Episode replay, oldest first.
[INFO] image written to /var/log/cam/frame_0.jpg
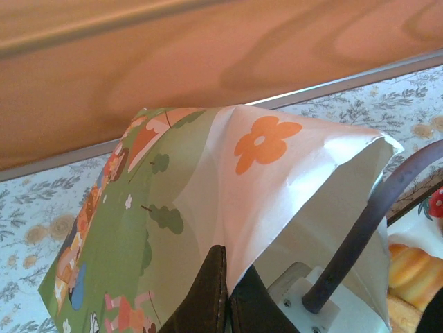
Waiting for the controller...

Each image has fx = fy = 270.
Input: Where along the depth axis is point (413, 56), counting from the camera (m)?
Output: 0.519
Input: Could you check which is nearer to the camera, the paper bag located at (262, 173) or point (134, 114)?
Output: paper bag located at (262, 173)
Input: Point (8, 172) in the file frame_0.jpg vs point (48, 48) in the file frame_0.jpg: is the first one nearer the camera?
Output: Nope
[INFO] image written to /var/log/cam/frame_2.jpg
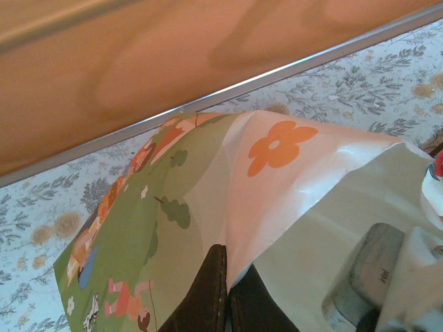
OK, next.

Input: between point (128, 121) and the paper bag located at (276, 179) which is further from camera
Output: point (128, 121)
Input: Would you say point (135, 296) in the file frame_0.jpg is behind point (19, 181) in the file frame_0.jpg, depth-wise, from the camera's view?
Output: Nope
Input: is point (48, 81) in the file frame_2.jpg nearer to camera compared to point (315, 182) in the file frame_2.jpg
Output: Nope
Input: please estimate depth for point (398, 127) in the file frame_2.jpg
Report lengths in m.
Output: 0.383
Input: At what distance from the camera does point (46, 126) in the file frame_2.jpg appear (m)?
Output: 0.431
